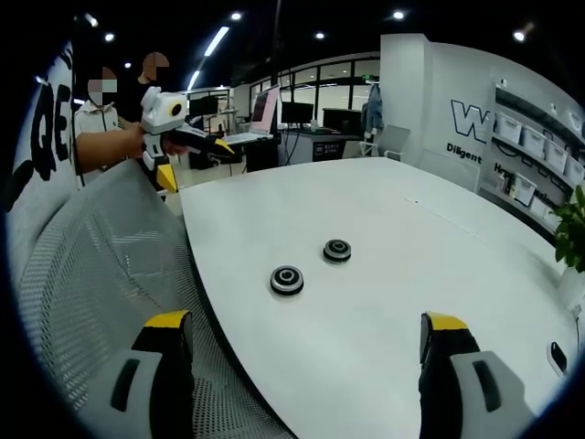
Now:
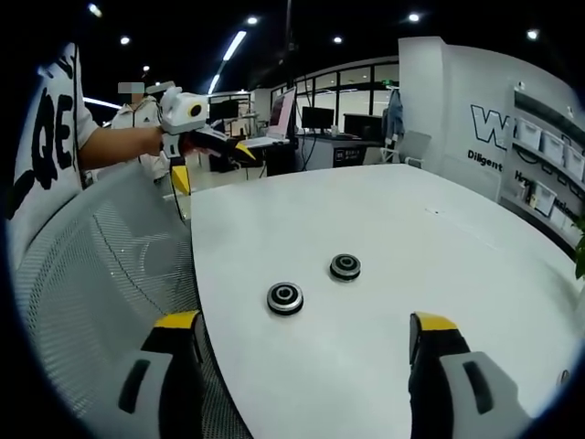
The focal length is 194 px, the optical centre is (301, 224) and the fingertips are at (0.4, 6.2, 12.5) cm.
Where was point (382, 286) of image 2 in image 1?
[371, 267]
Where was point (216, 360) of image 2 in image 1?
[227, 342]
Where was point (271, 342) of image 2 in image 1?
[276, 322]
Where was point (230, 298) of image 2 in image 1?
[234, 283]
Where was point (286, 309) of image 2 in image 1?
[288, 290]
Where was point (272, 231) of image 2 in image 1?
[266, 222]
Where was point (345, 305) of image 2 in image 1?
[340, 285]
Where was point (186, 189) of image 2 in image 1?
[172, 187]
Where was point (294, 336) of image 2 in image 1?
[298, 313]
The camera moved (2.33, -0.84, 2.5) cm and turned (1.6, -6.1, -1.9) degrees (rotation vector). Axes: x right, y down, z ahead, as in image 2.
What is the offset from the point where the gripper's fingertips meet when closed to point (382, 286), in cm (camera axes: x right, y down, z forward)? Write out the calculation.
Match in image 1: (371, 267)
Lens distortion: too large to triangulate
Depth ≈ 24.2 cm
Right of the camera ≈ 11.3 cm
Down from the camera ≈ 8.7 cm
Offset = (right, down, depth) − fingertips = (11.3, 8.7, 24.2) − (0.4, 6.2, 12.5) = (10.9, 2.5, 11.7) cm
Is that point where the fingertips would close? no
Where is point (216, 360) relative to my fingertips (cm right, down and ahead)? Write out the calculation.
Match in image 1: (227, 342)
Lens distortion: too large to triangulate
Depth ≈ 15.0 cm
Right of the camera ≈ -8.9 cm
Down from the camera ≈ 14.2 cm
Offset = (right, down, depth) − fingertips = (-8.9, 14.2, 15.0) − (0.4, 6.2, 12.5) = (-9.3, 8.0, 2.5) cm
Is that point where the fingertips would close? no
